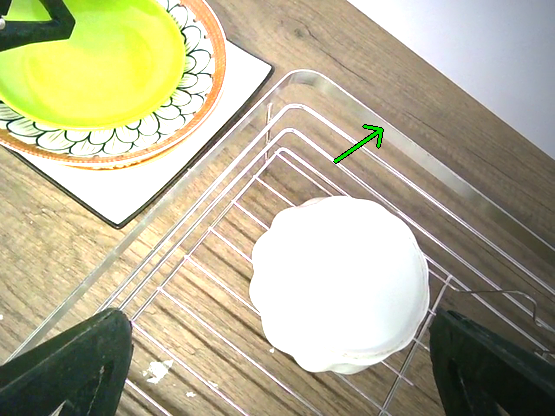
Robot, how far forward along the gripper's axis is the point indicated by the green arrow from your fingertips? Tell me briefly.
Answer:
Approx. 0.168 meters.
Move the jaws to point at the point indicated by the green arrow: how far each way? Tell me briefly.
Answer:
About 0.071 meters right and 0.021 meters up.
